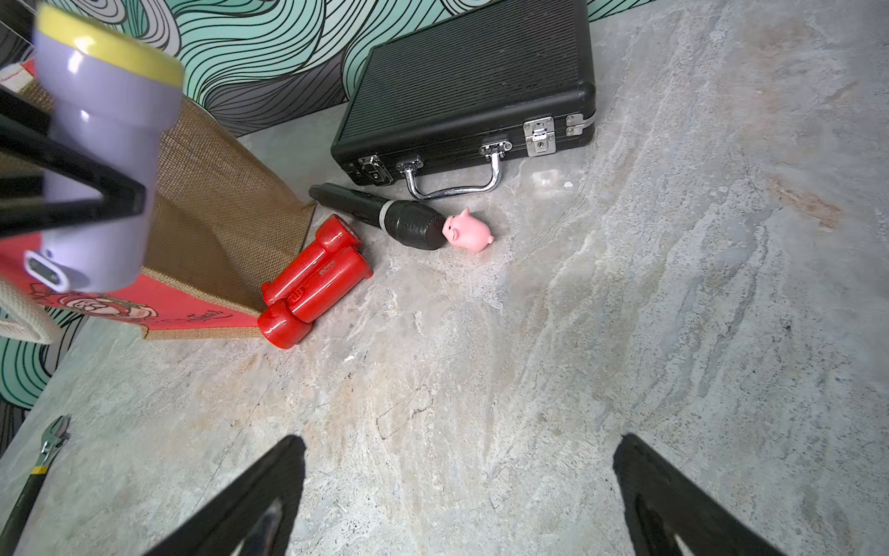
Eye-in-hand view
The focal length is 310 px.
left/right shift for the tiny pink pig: 12 millimetres right
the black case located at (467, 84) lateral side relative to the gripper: Right
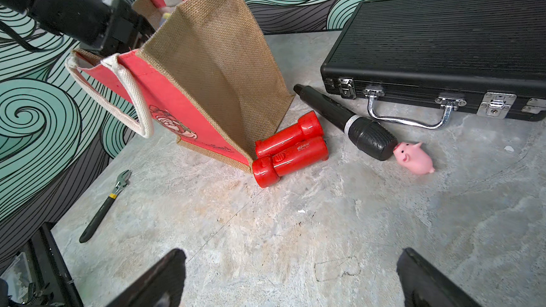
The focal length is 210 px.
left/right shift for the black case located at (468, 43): 250 millimetres right
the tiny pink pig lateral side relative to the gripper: Right
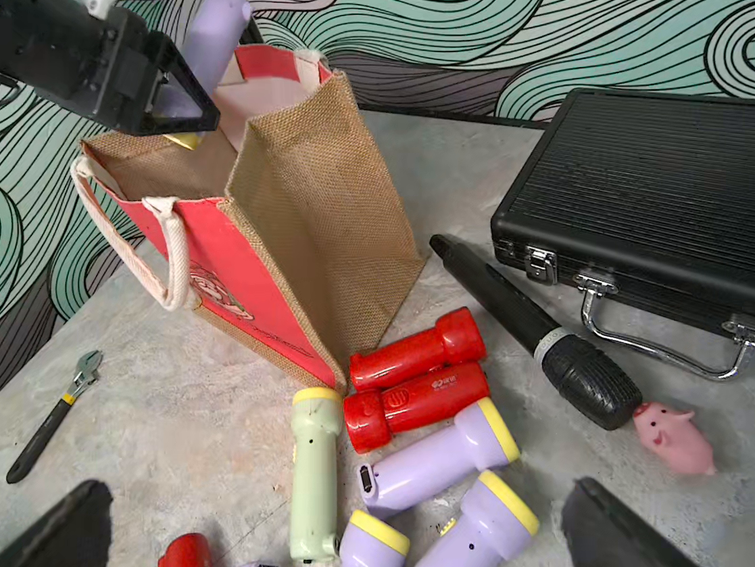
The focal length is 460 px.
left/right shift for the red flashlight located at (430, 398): 84 millimetres right
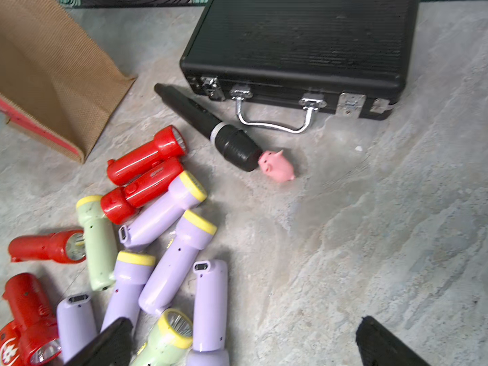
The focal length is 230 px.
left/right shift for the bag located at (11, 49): 309 millimetres left
